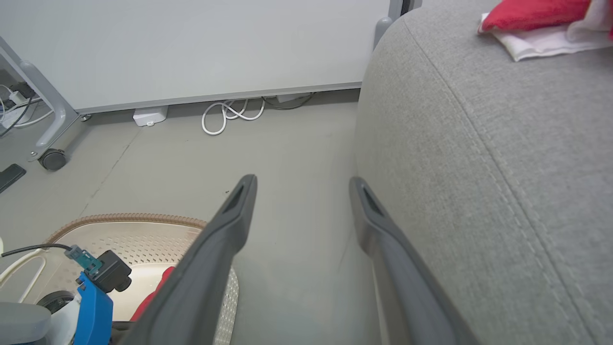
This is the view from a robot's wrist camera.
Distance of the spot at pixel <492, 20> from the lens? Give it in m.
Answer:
0.172
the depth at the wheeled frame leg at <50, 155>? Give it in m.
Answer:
0.623
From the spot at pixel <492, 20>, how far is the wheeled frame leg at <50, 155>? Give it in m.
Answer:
0.972
